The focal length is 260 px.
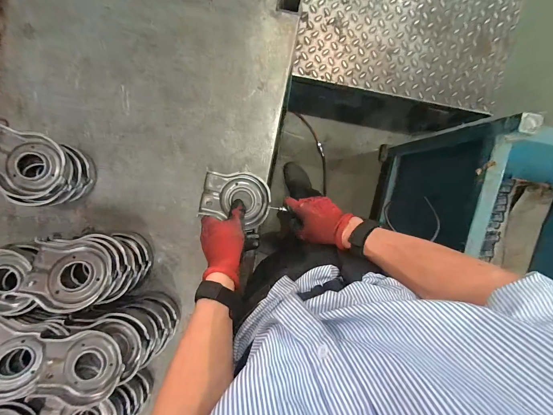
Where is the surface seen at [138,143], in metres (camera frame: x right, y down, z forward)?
(-0.252, -0.116, 0.471)

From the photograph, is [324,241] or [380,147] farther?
[380,147]

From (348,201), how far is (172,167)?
922mm

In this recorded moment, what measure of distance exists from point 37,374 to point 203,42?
0.615m

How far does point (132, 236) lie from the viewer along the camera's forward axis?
46.2 centimetres

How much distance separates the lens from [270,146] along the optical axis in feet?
1.533

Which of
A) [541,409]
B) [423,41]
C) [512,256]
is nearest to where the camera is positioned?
[541,409]

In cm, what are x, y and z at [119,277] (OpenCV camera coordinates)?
(-25.3, 11.2, 41.6)

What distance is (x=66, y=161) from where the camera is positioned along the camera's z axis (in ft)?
1.422

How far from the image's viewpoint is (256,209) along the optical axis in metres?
0.471

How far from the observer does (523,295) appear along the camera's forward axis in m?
0.240

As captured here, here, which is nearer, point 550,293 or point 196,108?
point 550,293

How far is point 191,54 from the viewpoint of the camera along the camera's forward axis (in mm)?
455

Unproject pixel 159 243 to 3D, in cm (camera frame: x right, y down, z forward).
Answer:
(-22.3, 6.8, 49.0)

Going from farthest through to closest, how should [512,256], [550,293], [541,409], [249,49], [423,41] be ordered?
[512,256], [423,41], [249,49], [550,293], [541,409]

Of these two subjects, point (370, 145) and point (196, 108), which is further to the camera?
point (370, 145)

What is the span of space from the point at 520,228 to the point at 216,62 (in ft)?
4.364

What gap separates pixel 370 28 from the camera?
851 mm

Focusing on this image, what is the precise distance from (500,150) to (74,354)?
2.944ft

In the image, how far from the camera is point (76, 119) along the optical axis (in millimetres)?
464

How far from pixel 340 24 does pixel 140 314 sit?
999mm

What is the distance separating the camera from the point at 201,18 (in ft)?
1.454

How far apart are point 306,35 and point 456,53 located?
1.635 feet
